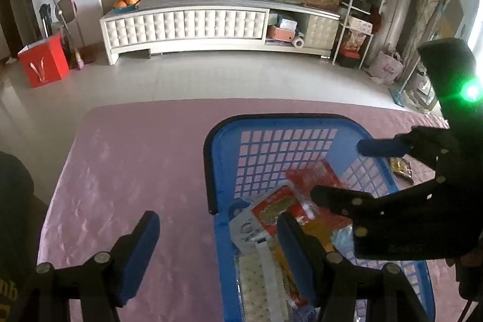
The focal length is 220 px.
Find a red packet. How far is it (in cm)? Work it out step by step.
Pixel: (283, 199)
Endpoints: (262, 226), (298, 200)
Size in the image = sqrt((298 - 262)^2 + (226 - 200)^2) = 44 px
True size ≈ 4.6 cm
Distance = focal length * true size / size in the image = 220 * 4.6 / 44 = 23.0 cm
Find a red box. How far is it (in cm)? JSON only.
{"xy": [275, 32], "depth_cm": 133.9}
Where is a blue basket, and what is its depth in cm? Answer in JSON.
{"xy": [250, 153], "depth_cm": 22.6}
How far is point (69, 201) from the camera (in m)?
0.277
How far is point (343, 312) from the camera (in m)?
0.045
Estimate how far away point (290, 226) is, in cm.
9.4
